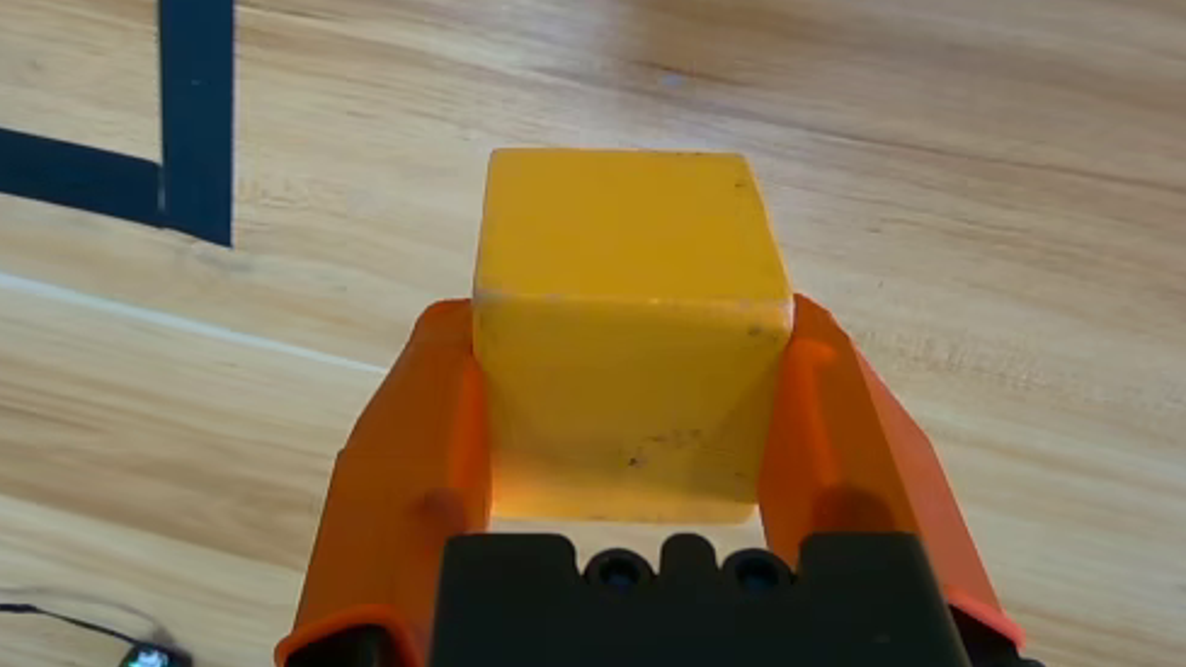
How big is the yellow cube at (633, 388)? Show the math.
True size ≈ 5.7 cm
Endpoints: (633, 151), (633, 520)
Apparent size = 520 − 151 = 369 px
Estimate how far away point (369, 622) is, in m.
0.09
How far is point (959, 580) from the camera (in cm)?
9.2
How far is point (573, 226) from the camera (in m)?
0.14
